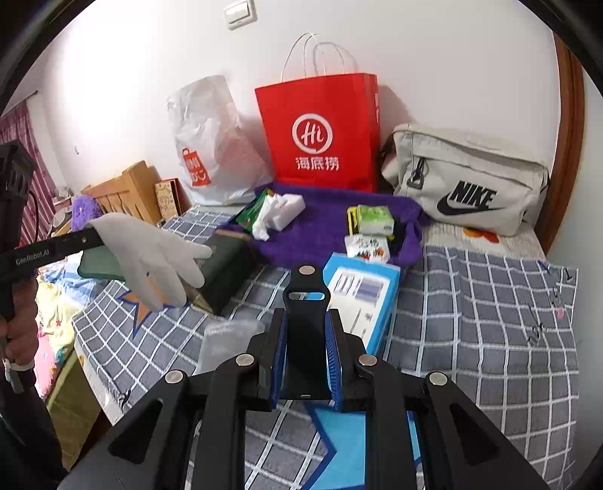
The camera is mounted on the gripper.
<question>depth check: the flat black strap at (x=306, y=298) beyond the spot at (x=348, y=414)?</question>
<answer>no</answer>
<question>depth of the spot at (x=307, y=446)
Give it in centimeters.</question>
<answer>17.4 centimeters</answer>
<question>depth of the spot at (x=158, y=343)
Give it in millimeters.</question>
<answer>284 millimeters</answer>
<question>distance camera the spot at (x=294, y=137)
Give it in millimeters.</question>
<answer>434 millimeters</answer>
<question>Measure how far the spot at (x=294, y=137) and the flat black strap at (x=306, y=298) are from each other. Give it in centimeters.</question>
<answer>40.7 centimeters</answer>
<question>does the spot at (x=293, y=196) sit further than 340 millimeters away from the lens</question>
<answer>yes</answer>
